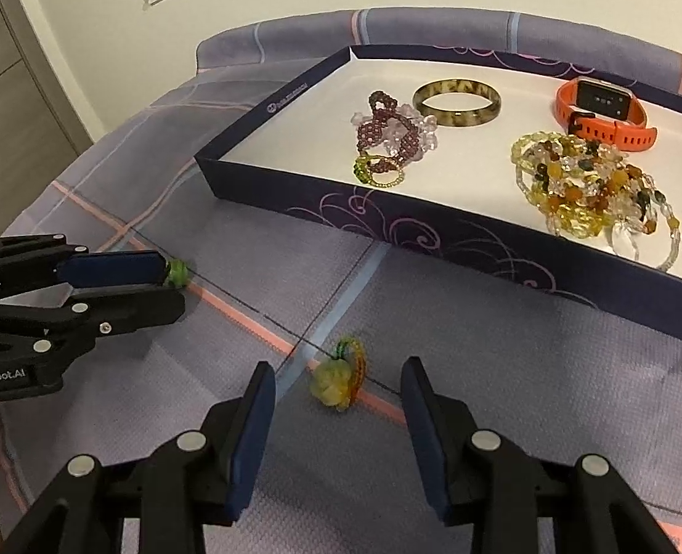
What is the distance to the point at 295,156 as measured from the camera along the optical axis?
0.236m

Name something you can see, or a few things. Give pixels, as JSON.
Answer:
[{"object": "multicoloured cord", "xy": [337, 376]}]

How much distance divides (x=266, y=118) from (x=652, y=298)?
0.249 m

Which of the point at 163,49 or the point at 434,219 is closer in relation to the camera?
the point at 434,219

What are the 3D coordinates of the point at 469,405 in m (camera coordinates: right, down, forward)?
(0.043, 0.043, 0.117)

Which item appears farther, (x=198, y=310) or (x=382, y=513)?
(x=198, y=310)

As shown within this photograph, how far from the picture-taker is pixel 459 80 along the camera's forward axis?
0.245 metres

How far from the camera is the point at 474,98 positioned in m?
0.241

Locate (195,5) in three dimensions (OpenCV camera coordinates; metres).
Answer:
(-0.239, -0.449, 0.471)

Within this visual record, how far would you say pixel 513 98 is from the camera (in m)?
0.229

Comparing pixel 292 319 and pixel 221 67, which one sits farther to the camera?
pixel 221 67

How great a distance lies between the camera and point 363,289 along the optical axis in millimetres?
159

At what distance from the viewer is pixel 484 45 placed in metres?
0.290

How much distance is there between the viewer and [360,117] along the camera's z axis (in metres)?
0.225

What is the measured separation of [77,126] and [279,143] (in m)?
1.310

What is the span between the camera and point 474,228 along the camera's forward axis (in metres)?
0.133

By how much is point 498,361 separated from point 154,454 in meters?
0.112

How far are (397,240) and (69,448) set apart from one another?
0.186 m
